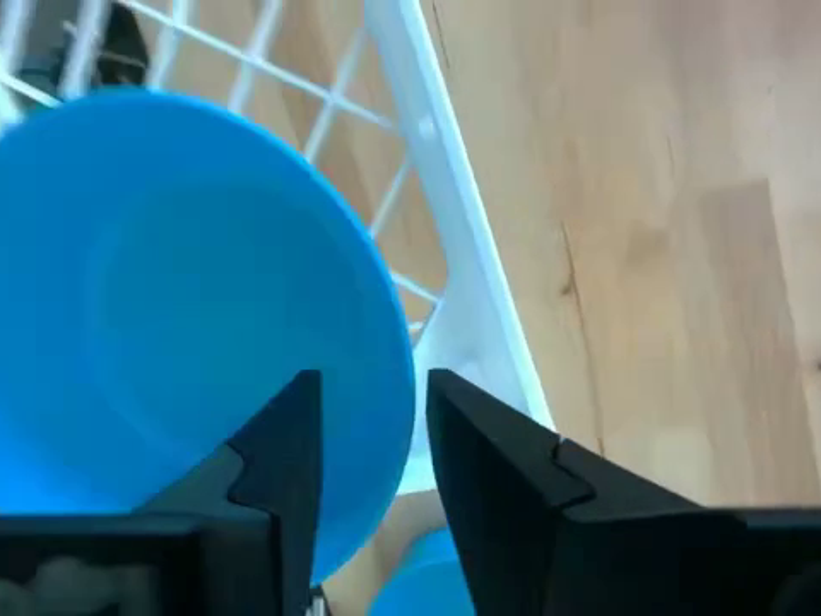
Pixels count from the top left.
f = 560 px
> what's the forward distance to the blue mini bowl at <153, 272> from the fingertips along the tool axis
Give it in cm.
4.1 cm.
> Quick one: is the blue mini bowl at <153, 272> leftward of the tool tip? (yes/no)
Yes.
